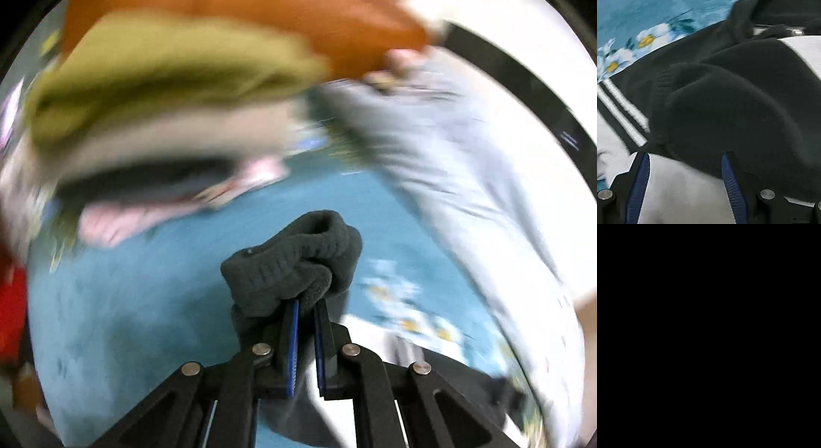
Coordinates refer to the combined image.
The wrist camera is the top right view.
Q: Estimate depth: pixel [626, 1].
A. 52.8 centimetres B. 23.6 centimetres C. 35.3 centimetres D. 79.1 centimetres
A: C
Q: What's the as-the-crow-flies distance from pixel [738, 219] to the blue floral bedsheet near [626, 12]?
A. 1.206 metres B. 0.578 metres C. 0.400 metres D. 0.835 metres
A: C
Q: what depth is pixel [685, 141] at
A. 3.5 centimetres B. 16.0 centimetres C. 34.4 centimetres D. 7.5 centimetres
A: B
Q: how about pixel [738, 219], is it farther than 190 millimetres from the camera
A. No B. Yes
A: A
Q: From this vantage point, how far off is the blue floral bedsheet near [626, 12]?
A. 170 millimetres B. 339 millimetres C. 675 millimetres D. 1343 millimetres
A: B
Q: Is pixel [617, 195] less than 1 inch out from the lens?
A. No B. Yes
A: A
